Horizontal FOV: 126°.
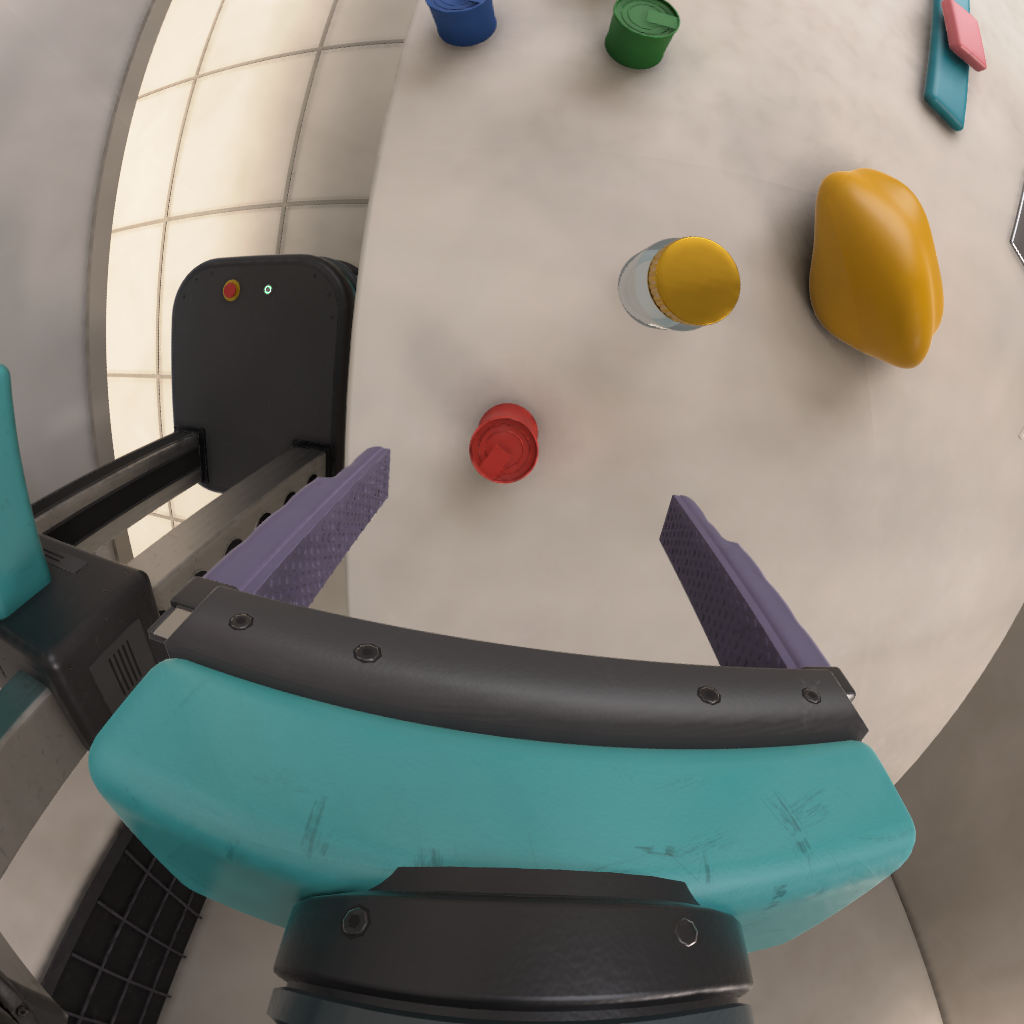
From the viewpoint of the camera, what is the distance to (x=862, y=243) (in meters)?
0.225

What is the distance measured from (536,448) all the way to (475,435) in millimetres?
44

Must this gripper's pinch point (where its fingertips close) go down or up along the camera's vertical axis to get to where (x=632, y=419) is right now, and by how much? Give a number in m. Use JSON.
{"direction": "up", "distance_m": 0.068}

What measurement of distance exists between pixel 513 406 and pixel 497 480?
0.065m

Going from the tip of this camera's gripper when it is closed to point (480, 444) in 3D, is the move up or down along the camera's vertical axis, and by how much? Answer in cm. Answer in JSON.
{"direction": "up", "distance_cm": 4.1}

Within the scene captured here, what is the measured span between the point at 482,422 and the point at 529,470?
0.049 metres

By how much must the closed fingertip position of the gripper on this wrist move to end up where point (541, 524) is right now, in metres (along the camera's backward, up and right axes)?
(-0.201, -0.019, 0.018)

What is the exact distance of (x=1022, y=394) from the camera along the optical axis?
309mm

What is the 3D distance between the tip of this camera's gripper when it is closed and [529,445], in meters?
0.126

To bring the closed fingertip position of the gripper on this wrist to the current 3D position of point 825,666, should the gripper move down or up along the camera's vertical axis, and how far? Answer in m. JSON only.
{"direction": "down", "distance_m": 0.047}

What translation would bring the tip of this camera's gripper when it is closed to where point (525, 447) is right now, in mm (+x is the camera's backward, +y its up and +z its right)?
(-121, 38, 2)

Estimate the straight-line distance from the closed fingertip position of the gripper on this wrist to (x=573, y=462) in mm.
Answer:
185

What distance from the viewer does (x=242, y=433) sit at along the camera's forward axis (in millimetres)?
915

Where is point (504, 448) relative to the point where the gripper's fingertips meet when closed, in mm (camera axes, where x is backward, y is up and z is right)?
(-122, 38, -13)

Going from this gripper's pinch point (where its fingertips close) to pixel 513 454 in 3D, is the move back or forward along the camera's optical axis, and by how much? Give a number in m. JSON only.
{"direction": "forward", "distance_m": 0.124}

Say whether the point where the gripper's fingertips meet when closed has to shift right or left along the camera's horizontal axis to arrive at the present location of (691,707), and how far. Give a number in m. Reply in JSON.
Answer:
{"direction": "right", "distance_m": 0.022}

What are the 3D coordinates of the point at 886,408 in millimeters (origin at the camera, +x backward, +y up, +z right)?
(-343, 101, 366)

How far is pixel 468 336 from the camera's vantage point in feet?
1.137

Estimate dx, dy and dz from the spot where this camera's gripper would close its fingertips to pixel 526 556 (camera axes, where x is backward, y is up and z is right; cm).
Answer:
(-21.5, -4.8, 0.5)

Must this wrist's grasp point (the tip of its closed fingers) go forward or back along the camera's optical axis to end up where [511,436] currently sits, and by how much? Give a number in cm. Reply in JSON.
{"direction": "forward", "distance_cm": 11.8}
